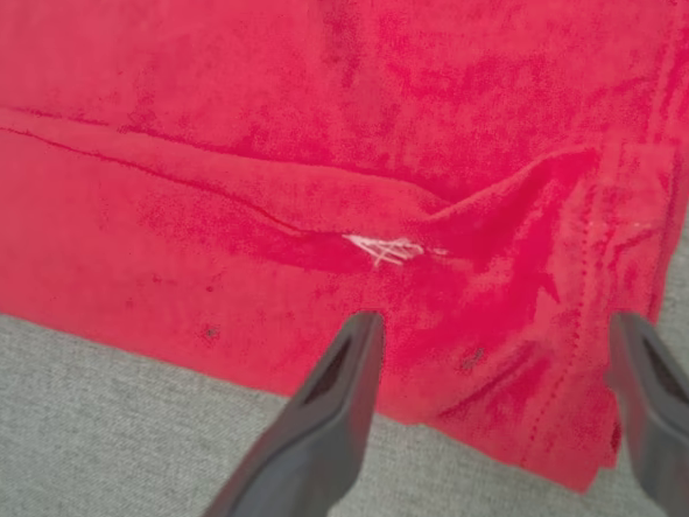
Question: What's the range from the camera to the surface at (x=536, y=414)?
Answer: The surface at (x=536, y=414) sits about 14.2 centimeters away.

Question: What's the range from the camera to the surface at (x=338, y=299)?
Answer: The surface at (x=338, y=299) sits about 16.5 centimeters away.

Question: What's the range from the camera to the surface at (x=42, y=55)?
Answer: The surface at (x=42, y=55) sits about 21.1 centimeters away.

